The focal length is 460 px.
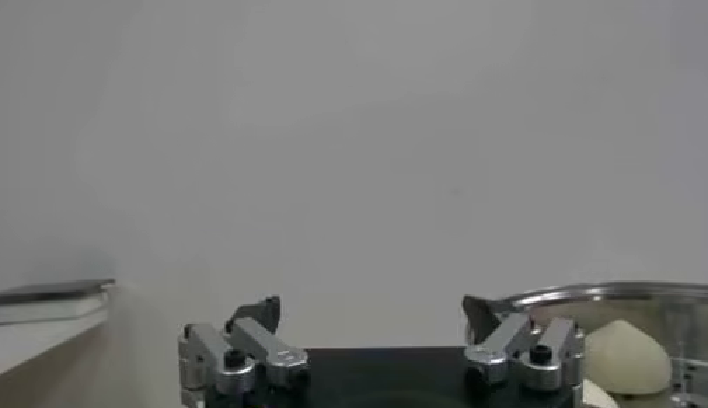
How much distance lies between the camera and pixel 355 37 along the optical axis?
0.658 meters

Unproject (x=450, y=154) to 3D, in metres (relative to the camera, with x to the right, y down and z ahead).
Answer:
(0.137, -0.070, 0.657)

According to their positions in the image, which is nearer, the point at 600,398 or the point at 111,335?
the point at 600,398

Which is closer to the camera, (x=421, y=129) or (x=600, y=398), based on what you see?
(x=600, y=398)

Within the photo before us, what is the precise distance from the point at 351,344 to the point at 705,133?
0.578m

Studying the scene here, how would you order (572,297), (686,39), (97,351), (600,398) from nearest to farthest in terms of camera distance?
1. (600,398)
2. (572,297)
3. (686,39)
4. (97,351)

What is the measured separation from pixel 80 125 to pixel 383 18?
47.7cm

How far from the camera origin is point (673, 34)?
0.636m

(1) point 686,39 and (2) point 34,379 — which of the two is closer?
(1) point 686,39

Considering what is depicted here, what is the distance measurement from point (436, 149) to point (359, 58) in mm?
171

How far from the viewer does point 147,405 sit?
2.268 feet

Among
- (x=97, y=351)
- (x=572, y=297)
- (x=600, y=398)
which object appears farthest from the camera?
(x=97, y=351)

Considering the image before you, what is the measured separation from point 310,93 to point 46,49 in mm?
408

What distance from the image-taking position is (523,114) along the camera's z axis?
0.651 meters

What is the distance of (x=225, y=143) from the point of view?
672 millimetres

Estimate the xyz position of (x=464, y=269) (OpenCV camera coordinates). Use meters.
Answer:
(0.157, 0.093, 0.661)

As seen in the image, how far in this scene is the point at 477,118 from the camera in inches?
25.75

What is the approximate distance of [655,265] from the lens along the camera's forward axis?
25.52 inches

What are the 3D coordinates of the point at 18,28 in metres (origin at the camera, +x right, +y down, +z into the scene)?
(-0.509, -0.266, 0.679)

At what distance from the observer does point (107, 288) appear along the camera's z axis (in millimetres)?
666

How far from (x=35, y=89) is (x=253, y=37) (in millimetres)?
343

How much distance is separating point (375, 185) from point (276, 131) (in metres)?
0.163

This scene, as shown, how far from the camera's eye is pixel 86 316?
0.633 m
